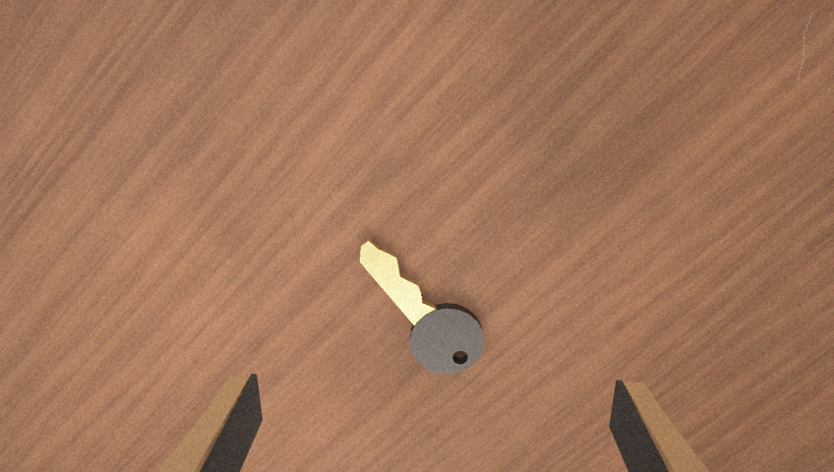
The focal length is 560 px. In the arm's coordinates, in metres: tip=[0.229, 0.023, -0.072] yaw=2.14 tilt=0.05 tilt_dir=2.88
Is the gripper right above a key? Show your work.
Key: pixel (427, 319)
Where the gripper would land: (431, 341)
Gap right in the picture ≈ -0.002 m
Gap up in the picture ≈ 0.007 m
Picture right, in the arm's axes = (cos(yaw), sin(yaw)) = (cos(2.14), sin(2.14)) = (-0.539, 0.842)
Picture up, in the arm's axes = (-sin(yaw), cos(yaw)) = (-0.842, -0.539)
Move = gap right * picture right + gap up * picture up = -0.002 * (-0.539, 0.842) + 0.007 * (-0.842, -0.539) = (-0.005, -0.005) m
Goal = tip + move = (0.229, 0.023) + (-0.005, -0.005) = (0.224, 0.018) m
Length of the move = sqrt((-0.005)^2 + (-0.005)^2) = 0.007 m
Lined up (within 0.02 m)? 0.007 < 0.02, so yes
